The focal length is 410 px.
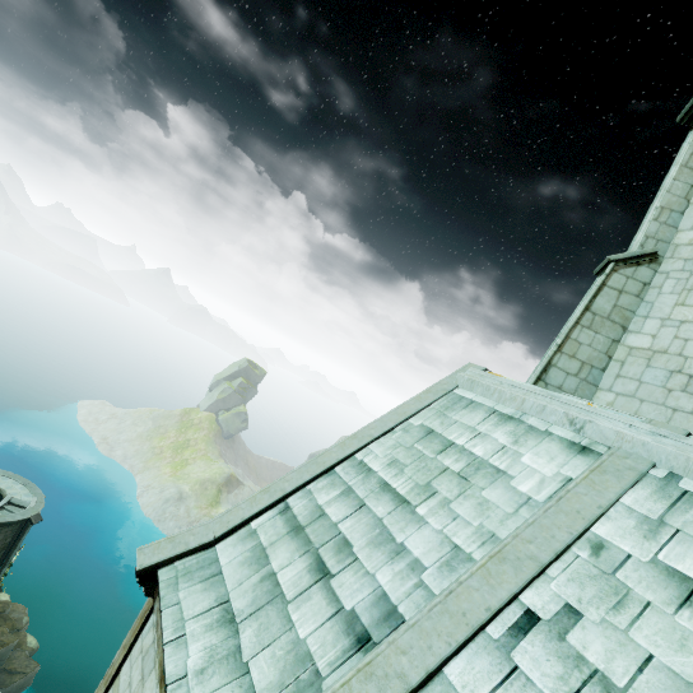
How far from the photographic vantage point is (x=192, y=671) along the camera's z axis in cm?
489

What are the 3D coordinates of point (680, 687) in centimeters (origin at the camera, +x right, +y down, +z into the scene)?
(288, 294, 336)

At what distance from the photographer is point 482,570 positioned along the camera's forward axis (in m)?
4.84

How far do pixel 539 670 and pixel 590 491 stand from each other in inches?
93.9

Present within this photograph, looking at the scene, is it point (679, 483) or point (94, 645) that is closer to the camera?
point (679, 483)

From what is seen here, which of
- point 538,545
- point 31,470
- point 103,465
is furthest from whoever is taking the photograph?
point 103,465

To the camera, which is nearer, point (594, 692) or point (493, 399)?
point (594, 692)

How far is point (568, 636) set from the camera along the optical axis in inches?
157

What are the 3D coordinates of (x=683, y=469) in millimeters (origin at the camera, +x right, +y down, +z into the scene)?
(4381, 1611, 5124)

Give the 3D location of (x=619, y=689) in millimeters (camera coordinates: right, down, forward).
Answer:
(2439, 3067, 3489)

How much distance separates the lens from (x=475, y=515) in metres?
5.68

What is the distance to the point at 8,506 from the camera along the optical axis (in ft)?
94.2

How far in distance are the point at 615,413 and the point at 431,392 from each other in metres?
3.50

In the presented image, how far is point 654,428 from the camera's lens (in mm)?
5805

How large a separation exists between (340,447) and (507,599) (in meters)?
4.27

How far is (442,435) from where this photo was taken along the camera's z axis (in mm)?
7553

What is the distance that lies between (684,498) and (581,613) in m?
2.04

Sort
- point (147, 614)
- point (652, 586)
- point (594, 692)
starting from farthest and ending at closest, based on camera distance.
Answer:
point (147, 614) > point (652, 586) > point (594, 692)

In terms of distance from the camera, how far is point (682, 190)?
8.90 meters

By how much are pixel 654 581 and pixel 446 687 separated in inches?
95.8

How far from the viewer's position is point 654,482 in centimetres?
516

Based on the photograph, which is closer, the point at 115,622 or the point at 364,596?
the point at 364,596

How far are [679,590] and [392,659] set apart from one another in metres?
3.03
